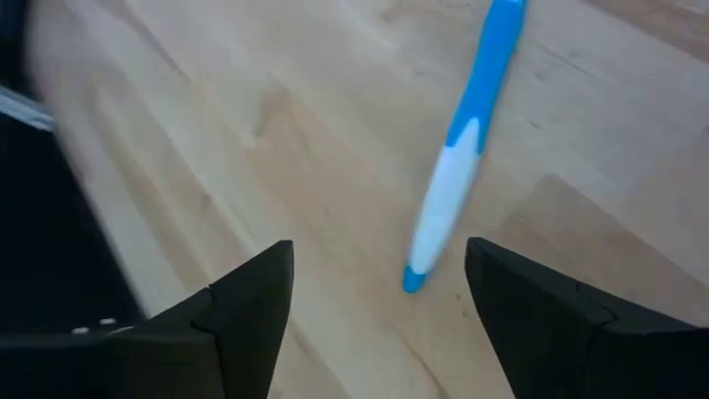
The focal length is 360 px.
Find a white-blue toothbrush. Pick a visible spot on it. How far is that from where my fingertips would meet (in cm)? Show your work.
Where the fingertips would meet: at (387, 257), depth ≈ 10.9 cm
White-blue toothbrush: at (461, 151), depth ≈ 12.4 cm
Forward = object depth - fingertip depth = 12.4 - 10.9 = 1.5 cm
Right of the fingertips ≈ 2.7 cm
Down from the fingertips ≈ -3.4 cm
Distance = √(forward² + right² + down²) = √(1.5² + 2.7² + (-3.4)²) = 4.6 cm
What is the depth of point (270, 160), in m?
0.193
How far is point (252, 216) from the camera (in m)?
0.205
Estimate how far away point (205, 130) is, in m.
0.227
